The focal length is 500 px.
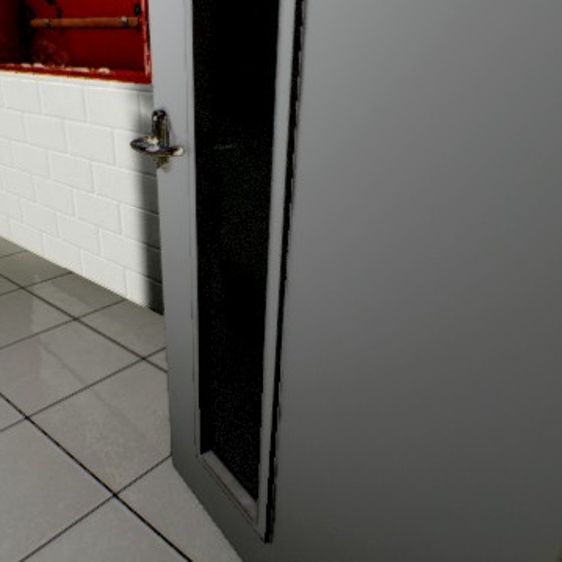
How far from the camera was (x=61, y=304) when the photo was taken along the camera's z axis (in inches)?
95.8

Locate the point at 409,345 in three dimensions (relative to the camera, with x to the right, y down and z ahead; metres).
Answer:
(0.16, 0.08, 0.65)

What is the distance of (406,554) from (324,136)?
61 centimetres

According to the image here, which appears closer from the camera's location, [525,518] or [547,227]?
[547,227]

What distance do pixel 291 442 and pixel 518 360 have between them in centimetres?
50

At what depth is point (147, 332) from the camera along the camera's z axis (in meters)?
2.23

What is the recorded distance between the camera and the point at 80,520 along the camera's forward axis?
1.32m

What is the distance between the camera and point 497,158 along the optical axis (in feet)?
1.67

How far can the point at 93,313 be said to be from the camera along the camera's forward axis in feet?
7.75

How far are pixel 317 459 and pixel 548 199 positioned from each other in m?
0.58

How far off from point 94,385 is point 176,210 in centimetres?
104

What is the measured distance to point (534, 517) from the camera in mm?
563

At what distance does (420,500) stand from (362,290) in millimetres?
298

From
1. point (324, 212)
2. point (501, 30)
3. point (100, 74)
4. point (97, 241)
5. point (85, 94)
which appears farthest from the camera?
point (97, 241)

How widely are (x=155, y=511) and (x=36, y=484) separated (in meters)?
0.37

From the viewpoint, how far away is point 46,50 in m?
2.31

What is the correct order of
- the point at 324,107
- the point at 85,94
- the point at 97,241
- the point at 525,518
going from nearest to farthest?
1. the point at 525,518
2. the point at 324,107
3. the point at 85,94
4. the point at 97,241

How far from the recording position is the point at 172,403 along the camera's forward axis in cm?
139

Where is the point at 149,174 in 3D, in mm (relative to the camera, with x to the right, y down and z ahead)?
(-571, -458, 2132)

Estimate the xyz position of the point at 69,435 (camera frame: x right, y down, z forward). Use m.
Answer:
(-0.70, 0.51, 1.60)

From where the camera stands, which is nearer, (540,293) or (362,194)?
(540,293)

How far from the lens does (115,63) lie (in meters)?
2.04
